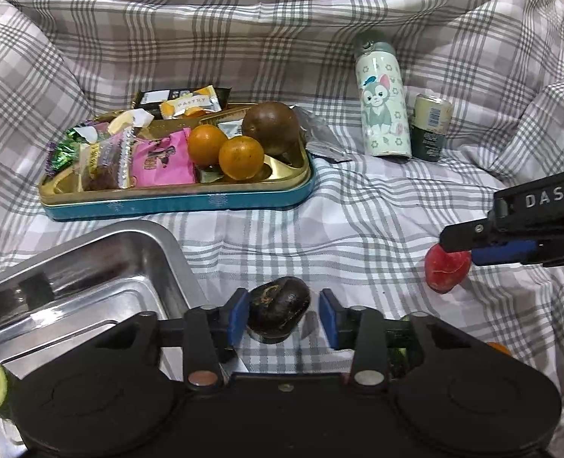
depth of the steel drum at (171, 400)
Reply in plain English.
This photo doesn't show any steel drum.

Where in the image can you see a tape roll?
This image doesn't seem to have a tape roll in it.

Distance of the brown fruit at (271, 127) from the lens? Reply in plain English.
Looks like 264 millimetres.

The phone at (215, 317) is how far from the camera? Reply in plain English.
The camera can't see the phone from here.

Please tell me whether the spot at (301, 101) or the spot at (411, 265) is farther from the camera. Reply in plain English.
The spot at (301, 101) is the farther one.

If I'm looking through this camera, how far away is the spot at (151, 117)? Reply in plain English.
Roughly 277 millimetres.

